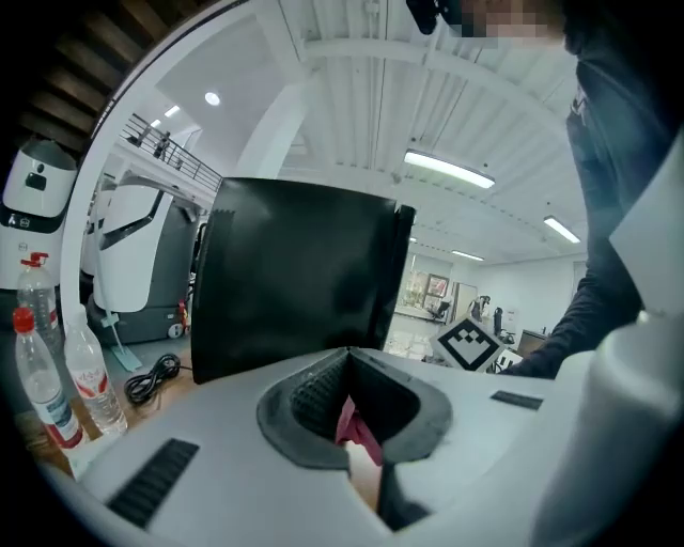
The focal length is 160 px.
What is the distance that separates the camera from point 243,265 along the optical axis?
26.1 centimetres

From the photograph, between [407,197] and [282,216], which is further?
[407,197]

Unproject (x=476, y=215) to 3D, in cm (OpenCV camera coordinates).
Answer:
(272.4, -111.5, 275.0)

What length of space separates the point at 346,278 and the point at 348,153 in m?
2.726

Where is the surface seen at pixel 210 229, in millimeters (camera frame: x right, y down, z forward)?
(-274, -80, 266)

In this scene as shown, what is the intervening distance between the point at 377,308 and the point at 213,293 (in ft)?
1.030

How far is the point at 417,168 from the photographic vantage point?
2163mm

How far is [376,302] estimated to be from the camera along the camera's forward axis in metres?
0.253

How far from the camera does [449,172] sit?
1.613 meters

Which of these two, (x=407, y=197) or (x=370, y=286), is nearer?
(x=370, y=286)

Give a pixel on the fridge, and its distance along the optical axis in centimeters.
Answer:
(299, 279), 25.6 centimeters

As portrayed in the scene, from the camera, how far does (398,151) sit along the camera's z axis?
1.941 m

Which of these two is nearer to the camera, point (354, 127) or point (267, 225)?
point (267, 225)

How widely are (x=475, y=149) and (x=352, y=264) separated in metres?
2.445

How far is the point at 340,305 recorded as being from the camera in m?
0.254

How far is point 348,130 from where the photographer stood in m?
1.789

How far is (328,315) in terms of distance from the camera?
0.254 meters

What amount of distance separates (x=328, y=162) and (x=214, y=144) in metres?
5.373
